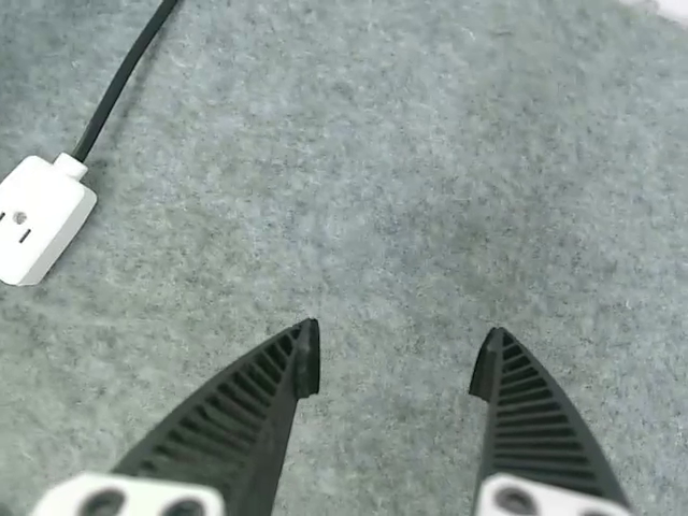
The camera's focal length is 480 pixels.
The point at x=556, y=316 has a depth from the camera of 25.0 cm.
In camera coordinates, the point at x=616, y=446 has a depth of 25.0 cm.
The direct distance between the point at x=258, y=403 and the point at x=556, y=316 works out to 19.6 cm.
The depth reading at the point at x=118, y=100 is 22.7 cm.
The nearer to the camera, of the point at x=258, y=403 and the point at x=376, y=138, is the point at x=258, y=403.
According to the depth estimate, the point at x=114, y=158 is 22.4 cm from the camera.
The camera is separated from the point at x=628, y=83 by 26.8 cm.
